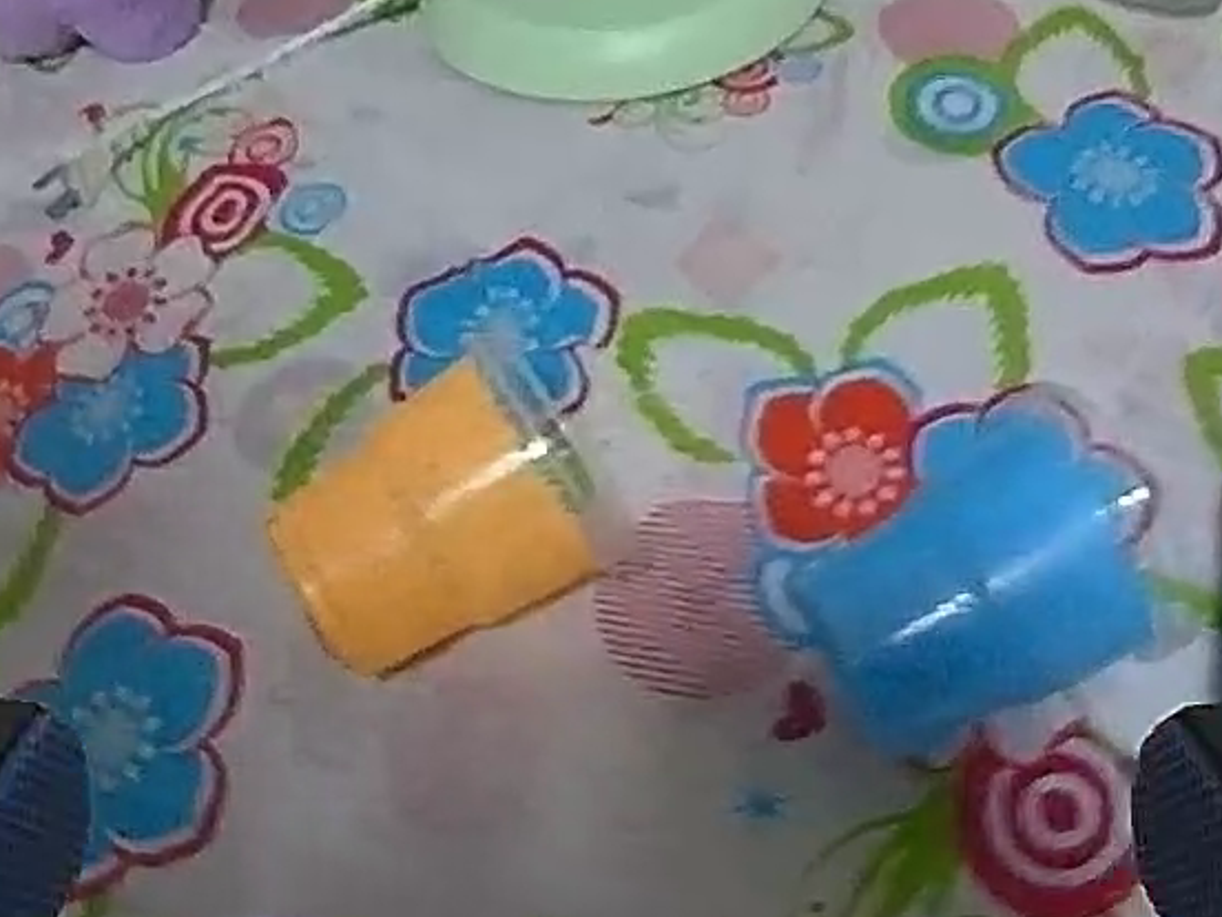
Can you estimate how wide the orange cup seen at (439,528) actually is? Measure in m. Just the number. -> 0.079
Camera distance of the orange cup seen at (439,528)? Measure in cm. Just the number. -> 33.6
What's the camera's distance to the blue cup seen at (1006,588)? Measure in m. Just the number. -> 0.299
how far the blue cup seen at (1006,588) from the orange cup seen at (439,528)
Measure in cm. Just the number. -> 13.8
